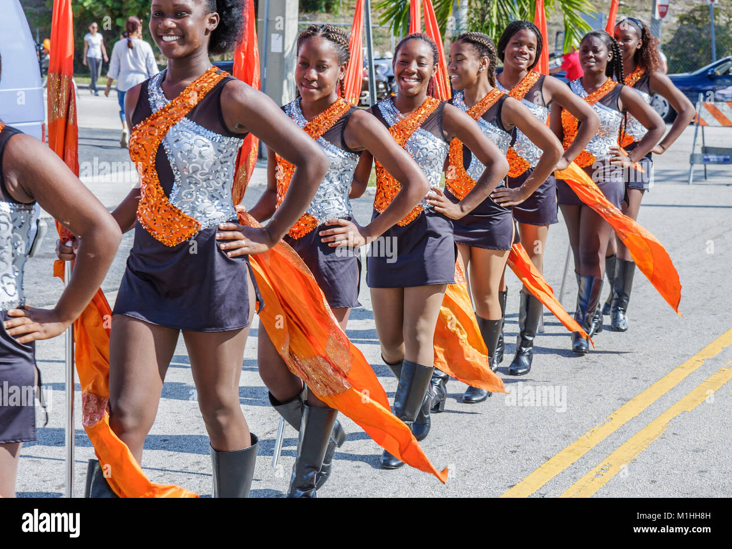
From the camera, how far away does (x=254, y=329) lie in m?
6.82

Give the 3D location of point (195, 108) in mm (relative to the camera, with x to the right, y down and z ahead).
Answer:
(-547, -531, 2942)

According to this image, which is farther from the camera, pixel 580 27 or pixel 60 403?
pixel 580 27

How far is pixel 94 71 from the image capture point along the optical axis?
941 inches

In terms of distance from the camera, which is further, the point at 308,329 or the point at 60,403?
the point at 60,403

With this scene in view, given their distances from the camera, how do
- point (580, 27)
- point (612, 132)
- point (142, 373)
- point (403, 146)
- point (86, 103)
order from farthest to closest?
point (86, 103)
point (580, 27)
point (612, 132)
point (403, 146)
point (142, 373)

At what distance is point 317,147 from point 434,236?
4.91 ft

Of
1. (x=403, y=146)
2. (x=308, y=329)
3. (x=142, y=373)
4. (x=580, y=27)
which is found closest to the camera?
(x=142, y=373)

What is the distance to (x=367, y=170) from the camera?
441 cm

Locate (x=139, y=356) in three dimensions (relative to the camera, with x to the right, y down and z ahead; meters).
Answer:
(-0.72, 0.26, 2.93)

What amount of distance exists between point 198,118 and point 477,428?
8.44ft

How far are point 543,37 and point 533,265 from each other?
1905mm

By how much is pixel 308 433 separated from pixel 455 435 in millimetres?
1186

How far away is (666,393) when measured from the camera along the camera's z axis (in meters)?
5.36

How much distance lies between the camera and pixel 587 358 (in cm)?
614

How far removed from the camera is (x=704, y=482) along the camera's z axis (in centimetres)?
406

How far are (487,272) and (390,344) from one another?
988 millimetres

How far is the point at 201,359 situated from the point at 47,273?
17.1 feet

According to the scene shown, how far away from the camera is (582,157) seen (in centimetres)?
660

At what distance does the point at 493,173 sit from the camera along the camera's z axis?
4.63 m

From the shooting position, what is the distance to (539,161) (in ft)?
17.6

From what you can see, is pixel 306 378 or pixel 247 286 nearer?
pixel 247 286
